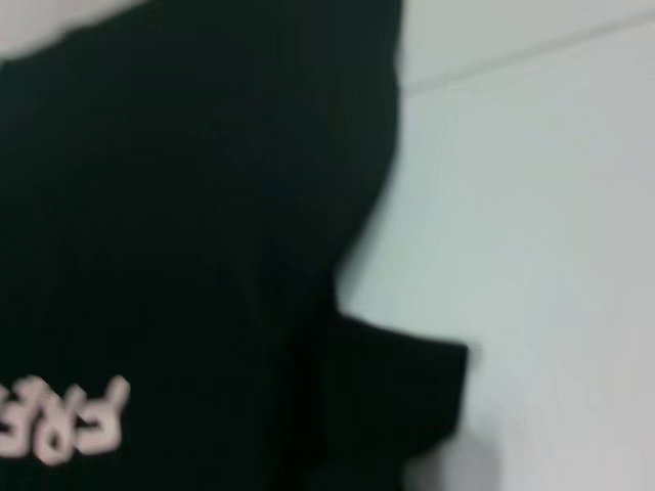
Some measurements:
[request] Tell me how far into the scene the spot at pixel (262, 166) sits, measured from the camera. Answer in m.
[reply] approximately 0.446 metres
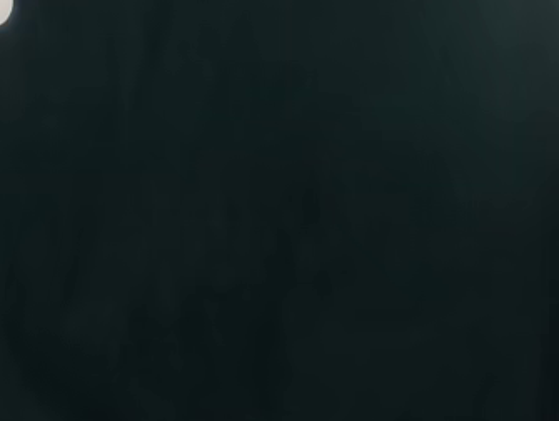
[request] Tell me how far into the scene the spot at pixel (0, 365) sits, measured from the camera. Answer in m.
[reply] approximately 0.284 metres
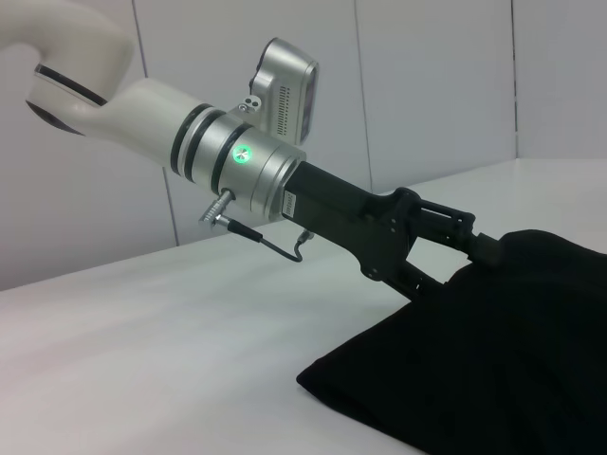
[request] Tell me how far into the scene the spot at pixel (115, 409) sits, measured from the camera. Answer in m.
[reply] approximately 0.385 metres
